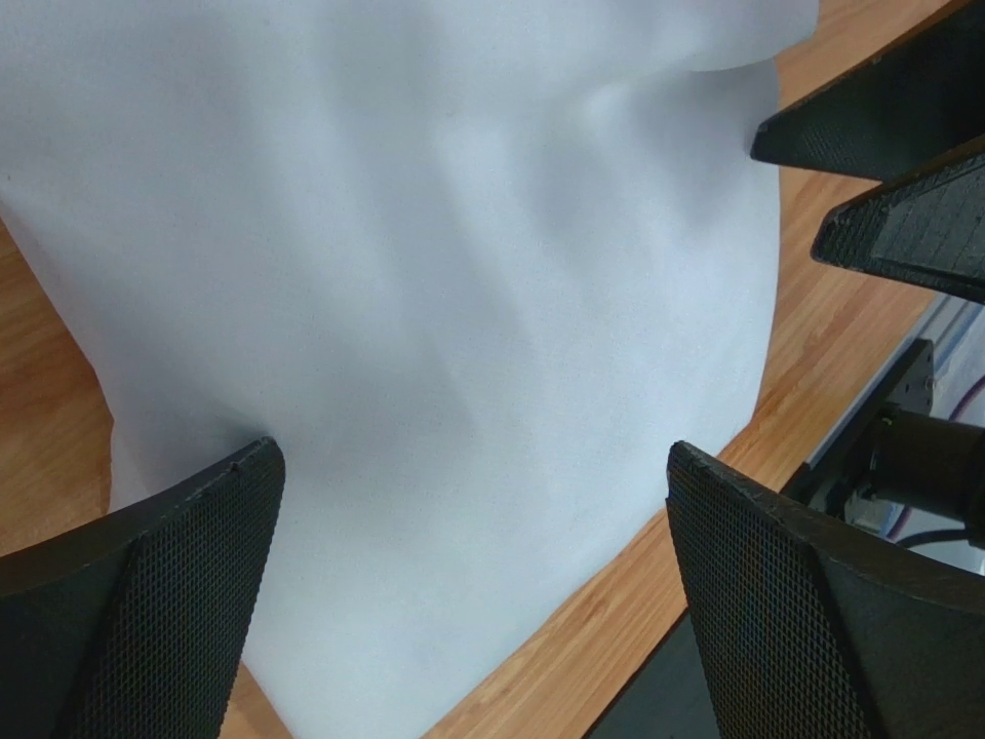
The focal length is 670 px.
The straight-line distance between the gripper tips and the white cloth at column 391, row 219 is 2.5 inches.
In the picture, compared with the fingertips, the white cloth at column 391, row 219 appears higher.
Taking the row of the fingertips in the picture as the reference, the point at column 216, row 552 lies below it.
